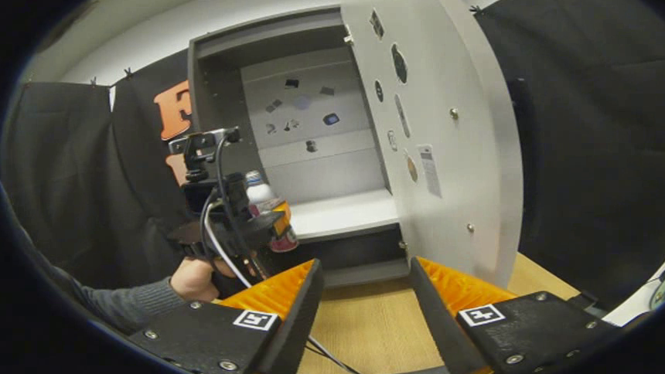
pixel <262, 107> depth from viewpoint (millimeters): 744
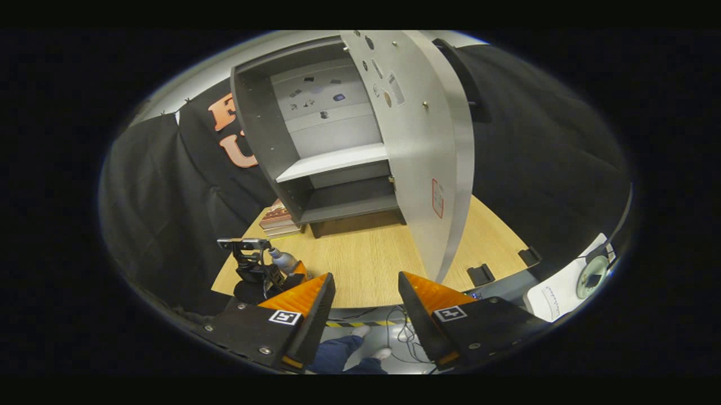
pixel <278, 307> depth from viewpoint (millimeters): 85
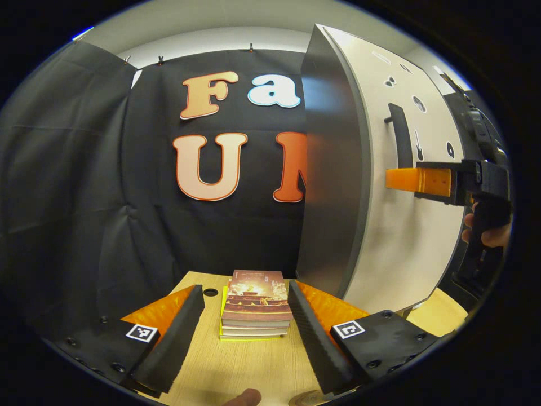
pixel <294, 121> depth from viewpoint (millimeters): 730
